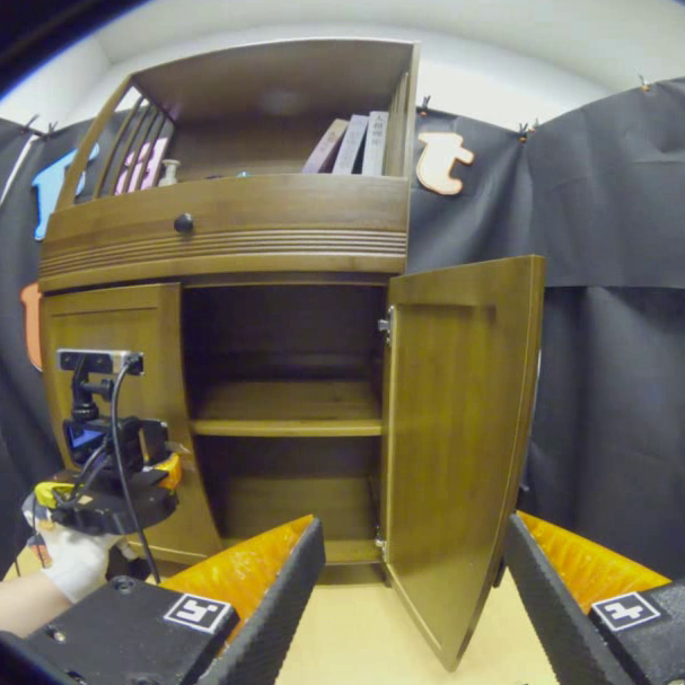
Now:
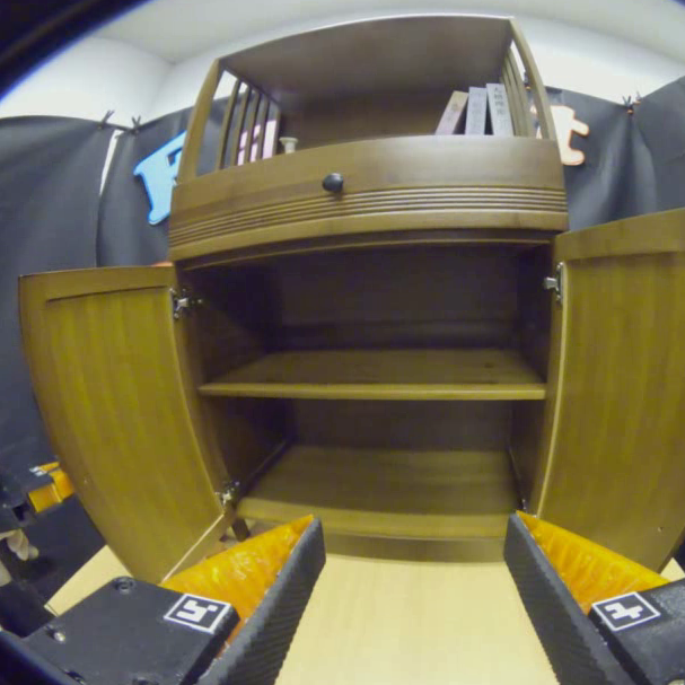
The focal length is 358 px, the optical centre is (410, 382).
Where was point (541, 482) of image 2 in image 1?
[385, 512]
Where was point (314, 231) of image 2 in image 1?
[162, 272]
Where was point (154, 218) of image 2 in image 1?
[38, 235]
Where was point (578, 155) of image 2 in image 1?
[456, 184]
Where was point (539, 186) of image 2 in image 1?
[383, 228]
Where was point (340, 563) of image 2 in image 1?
hidden
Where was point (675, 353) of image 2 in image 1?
[471, 404]
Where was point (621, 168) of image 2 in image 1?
[499, 197]
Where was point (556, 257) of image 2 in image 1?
[389, 300]
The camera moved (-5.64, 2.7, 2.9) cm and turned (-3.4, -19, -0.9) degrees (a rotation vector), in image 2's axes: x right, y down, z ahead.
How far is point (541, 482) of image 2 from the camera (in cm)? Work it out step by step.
Match in image 1: (385, 512)
Lens distortion: too large to triangulate
Estimated depth ≈ 46.4 cm
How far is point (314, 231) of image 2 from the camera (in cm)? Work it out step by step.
Match in image 1: (162, 272)
Lens distortion: too large to triangulate
Estimated depth ≈ 40.1 cm
